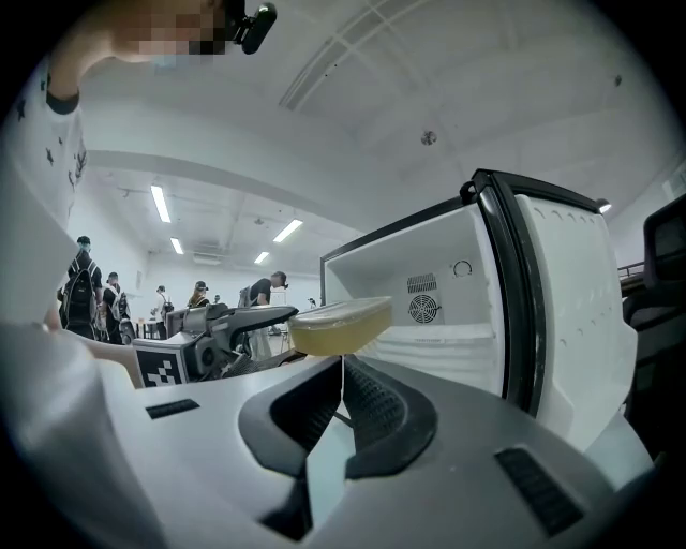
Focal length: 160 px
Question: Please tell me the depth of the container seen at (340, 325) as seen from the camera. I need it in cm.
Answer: 17.4 centimetres

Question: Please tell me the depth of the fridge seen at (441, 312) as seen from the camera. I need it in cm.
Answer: 38.4 centimetres

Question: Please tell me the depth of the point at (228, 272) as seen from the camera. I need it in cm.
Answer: 441.6 centimetres

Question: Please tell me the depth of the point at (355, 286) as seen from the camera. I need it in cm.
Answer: 49.5 centimetres

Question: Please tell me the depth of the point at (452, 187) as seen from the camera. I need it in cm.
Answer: 246.7 centimetres

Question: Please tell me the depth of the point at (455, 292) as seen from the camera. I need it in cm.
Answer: 36.5 centimetres

